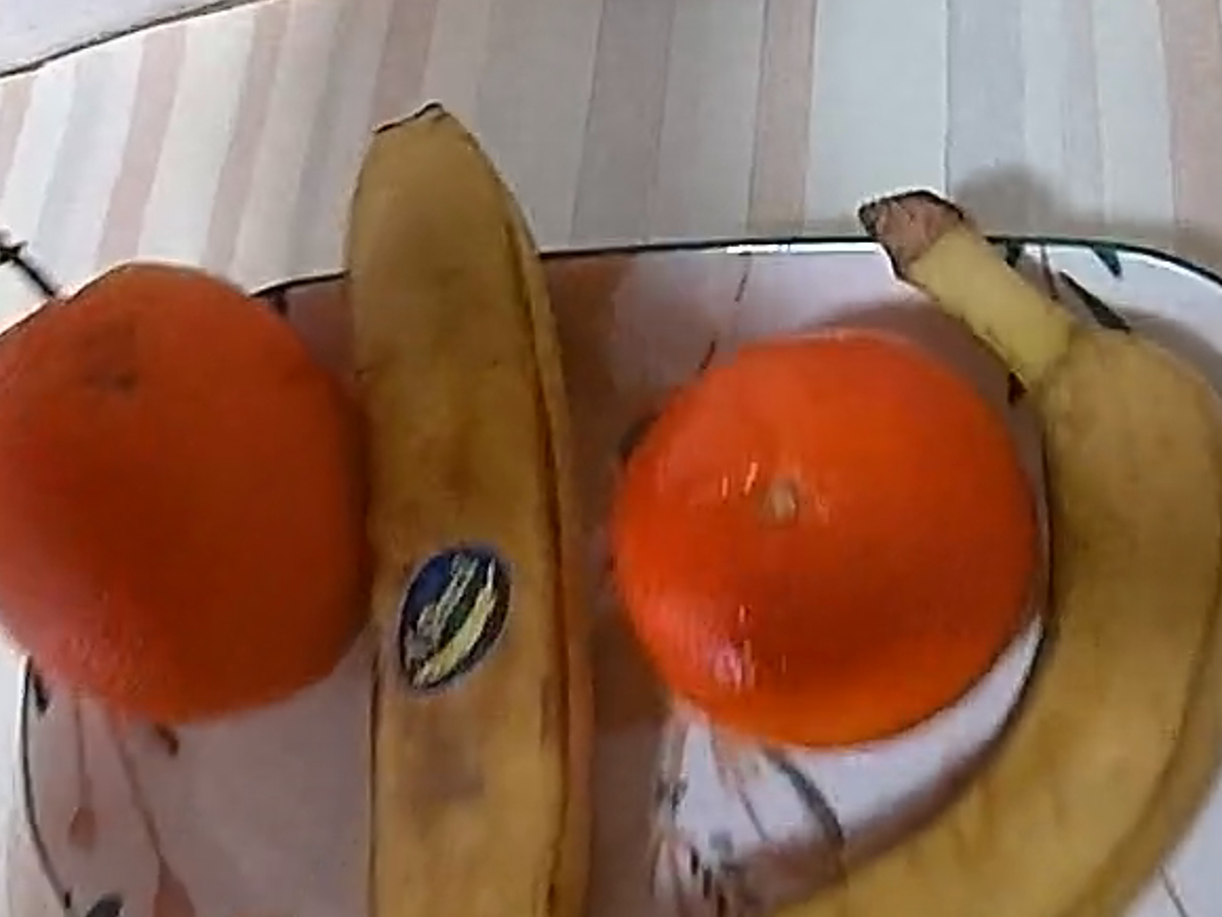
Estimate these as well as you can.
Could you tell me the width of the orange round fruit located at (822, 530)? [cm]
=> 6.1
